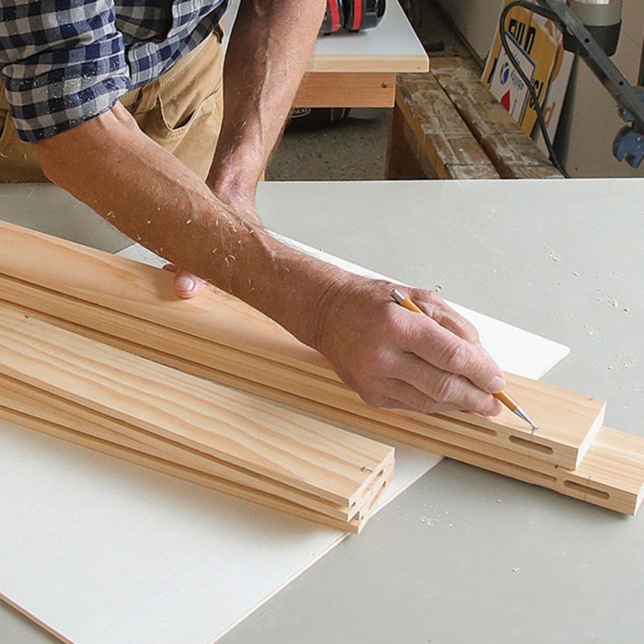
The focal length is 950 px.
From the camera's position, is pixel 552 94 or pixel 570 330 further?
pixel 552 94

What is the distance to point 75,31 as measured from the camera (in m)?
1.15

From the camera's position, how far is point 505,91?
12.5 feet

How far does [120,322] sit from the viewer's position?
1.26 metres

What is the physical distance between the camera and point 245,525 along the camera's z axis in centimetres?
103

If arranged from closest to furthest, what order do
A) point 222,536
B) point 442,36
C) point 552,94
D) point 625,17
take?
point 222,536, point 625,17, point 552,94, point 442,36

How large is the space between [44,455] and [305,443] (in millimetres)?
316

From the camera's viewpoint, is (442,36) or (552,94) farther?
(442,36)

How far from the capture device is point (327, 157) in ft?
14.3

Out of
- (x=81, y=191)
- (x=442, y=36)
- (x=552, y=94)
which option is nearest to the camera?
(x=81, y=191)

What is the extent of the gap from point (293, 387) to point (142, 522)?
26 cm

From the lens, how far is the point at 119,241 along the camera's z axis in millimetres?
1553

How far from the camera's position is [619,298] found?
142 cm

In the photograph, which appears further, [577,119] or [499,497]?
[577,119]

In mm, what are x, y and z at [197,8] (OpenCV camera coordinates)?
(-198, -497, 1503)

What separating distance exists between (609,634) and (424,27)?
15.5 feet

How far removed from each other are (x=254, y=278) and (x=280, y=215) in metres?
0.47

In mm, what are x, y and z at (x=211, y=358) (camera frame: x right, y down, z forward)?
(-143, 47, 1225)

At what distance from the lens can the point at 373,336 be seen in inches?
42.4

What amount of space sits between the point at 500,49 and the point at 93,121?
3.05 m

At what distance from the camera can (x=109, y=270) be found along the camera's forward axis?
133 cm

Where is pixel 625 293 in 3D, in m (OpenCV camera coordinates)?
(0.46, -0.04, 1.44)

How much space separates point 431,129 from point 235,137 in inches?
66.1
